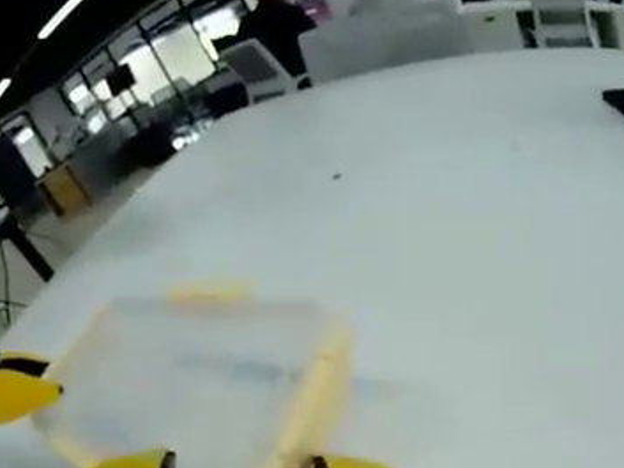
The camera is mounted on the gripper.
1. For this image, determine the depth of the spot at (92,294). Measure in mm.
It's about 422 mm away.
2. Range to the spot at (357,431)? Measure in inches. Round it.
Estimated at 7 in.
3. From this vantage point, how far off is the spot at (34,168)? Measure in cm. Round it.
About 418 cm.
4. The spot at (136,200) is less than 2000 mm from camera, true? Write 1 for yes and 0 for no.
1
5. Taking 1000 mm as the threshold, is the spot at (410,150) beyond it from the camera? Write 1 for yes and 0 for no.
0
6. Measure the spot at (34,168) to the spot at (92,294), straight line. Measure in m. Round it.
About 5.28 m, straight-line.
